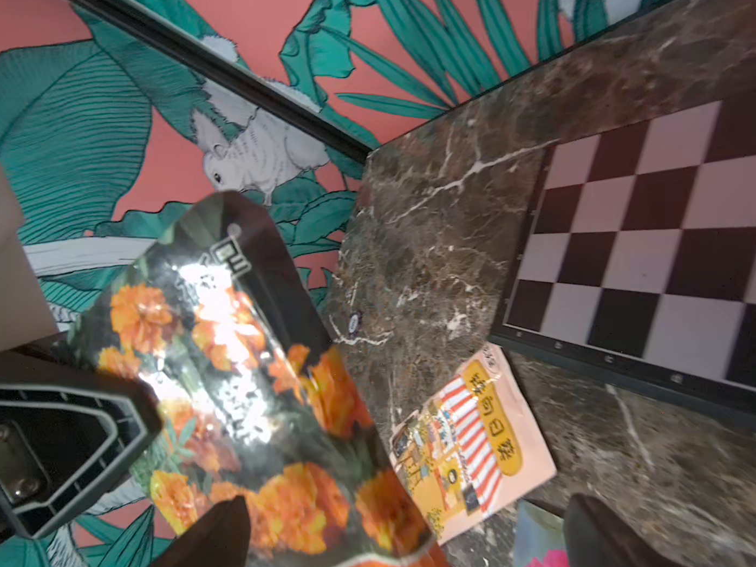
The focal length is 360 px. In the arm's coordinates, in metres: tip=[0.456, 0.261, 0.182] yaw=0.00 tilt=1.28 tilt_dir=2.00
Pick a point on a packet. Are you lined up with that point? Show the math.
Packet: at (471, 457)
Going straight down, the gripper lands at: (401, 518)
Gap right in the picture ≈ -0.126 m (measured in the arm's xy plane; from this camera angle, the point appears right of the landing spot)
Gap up in the picture ≈ 0.062 m
Picture right, in the arm's axes = (cos(yaw), sin(yaw)) = (cos(0.00), sin(0.00)) = (1.000, 0.000)
Picture up, in the arm's axes = (-sin(yaw), cos(yaw)) = (0.000, 1.000)
Move = gap right × picture right + gap up × picture up = -0.126 × (1.000, 0.000) + 0.062 × (0.000, 1.000) = (-0.126, 0.062) m
New position = tip + move = (0.456, 0.261) + (-0.126, 0.062) = (0.330, 0.323) m
Length of the move = √((-0.126)² + 0.062²) = 0.140 m
Lined up (within 0.02 m)? 0.140 ≥ 0.02, so no
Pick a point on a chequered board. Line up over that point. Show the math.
Chequered board: at (724, 250)
Going straight down, the gripper lands at: (401, 518)
Gap right in the picture ≈ 0.074 m
Gap up in the picture ≈ 0.103 m
Picture right, in the arm's axes = (cos(yaw), sin(yaw)) = (cos(0.00), sin(0.00)) = (1.000, 0.000)
Picture up, in the arm's axes = (-sin(yaw), cos(yaw)) = (0.000, 1.000)
Move = gap right × picture right + gap up × picture up = 0.074 × (1.000, 0.000) + 0.103 × (0.000, 1.000) = (0.074, 0.103) m
New position = tip + move = (0.456, 0.261) + (0.074, 0.103) = (0.530, 0.364) m
Length of the move = √(0.074² + 0.103²) = 0.127 m
Lined up already (within 0.02 m)? 0.127 ≥ 0.02, so no
